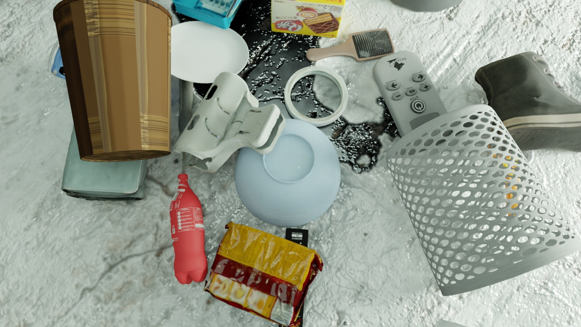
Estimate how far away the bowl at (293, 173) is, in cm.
54.8
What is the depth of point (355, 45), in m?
0.63
